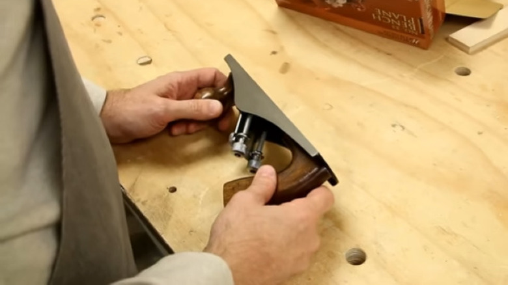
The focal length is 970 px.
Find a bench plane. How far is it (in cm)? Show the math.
Location: (262, 131)
Endpoints: (225, 57), (307, 194)
Apparent span = √((307 - 225)² + (194 - 57)²) = 160 px
Physical span ≈ 20.0 cm
Depth = focal length · physical span / apparent span = 970 · 20.0 / 160 = 121.2 cm
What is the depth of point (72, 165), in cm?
100.9
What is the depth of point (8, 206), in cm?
97.1
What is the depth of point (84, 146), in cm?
102.7
